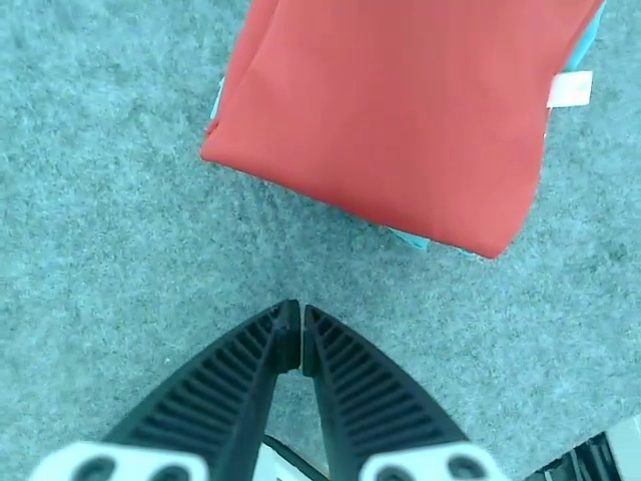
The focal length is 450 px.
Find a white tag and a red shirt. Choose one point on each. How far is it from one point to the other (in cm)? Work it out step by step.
White tag: pixel (570, 89), depth ≈ 20.0 cm
Red shirt: pixel (402, 110), depth ≈ 19.4 cm
Difference across the image ≈ 7.6 cm
Depth difference = 20.0 - 19.4 = 0.6 cm
Distance = √(difference across the image² + depth difference²) = √(7.6² + 0.6²) = 7.6 cm
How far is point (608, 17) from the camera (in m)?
0.292
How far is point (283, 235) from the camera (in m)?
0.260
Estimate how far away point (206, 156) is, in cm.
20.7
